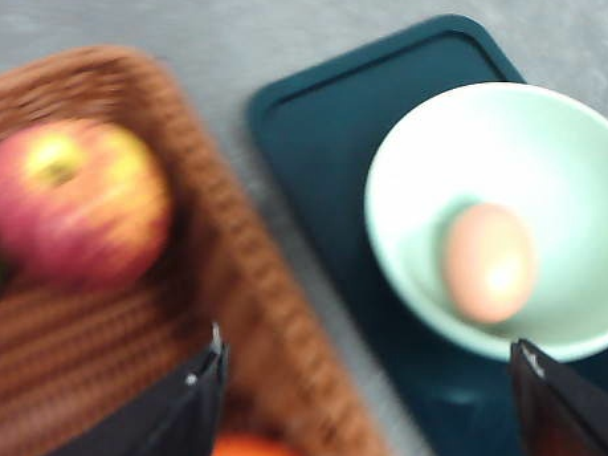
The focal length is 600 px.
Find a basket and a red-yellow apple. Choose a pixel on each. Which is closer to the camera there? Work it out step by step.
Basket: pixel (49, 361), depth ~ 27.3 cm
Red-yellow apple: pixel (70, 195), depth ~ 23.4 cm
Compare the depths: 23.4 < 27.3
Closer to the camera: red-yellow apple
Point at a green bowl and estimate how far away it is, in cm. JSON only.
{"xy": [523, 149], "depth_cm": 32.7}
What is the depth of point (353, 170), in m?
0.338
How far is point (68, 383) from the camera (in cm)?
27.0
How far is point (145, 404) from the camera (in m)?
0.098
